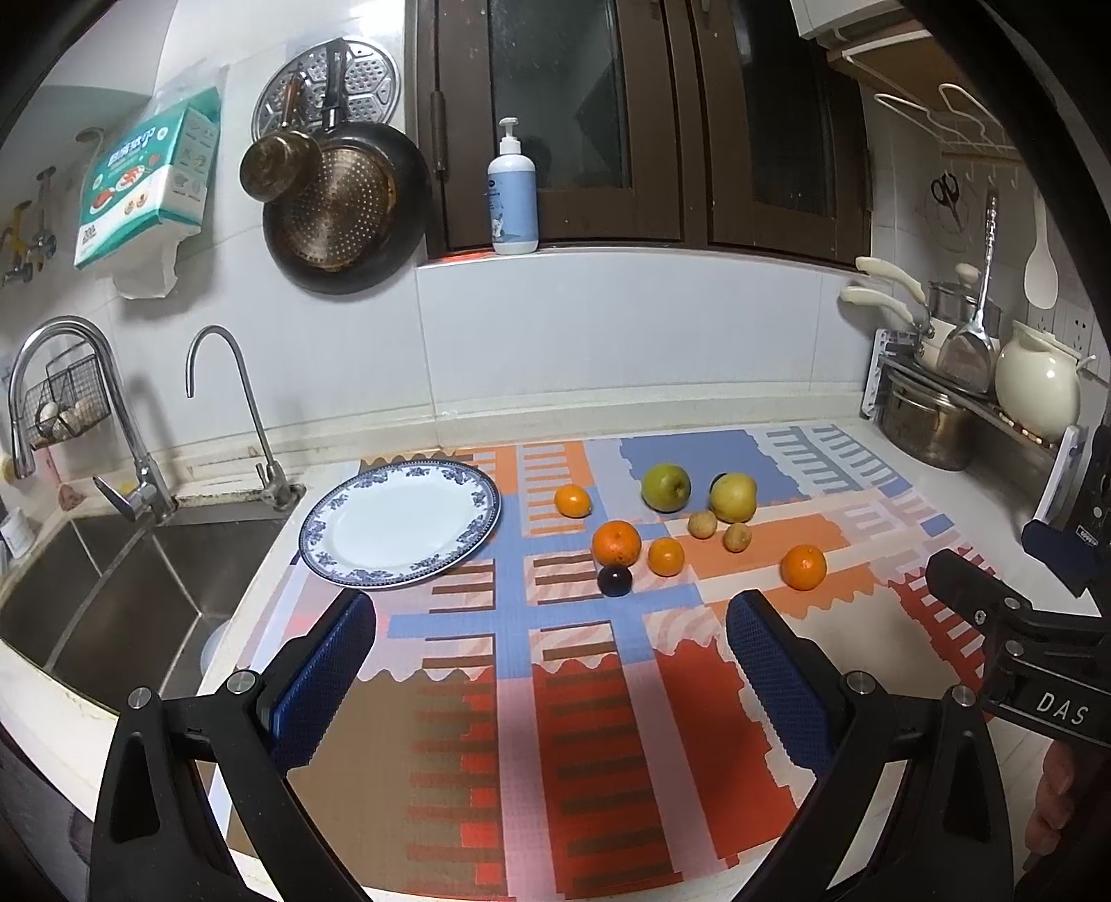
Tell me the x, y and z of the green apple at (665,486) as seen from the camera, in cm, with x right, y down, z forward.
Answer: (11.0, 1.5, 39.9)
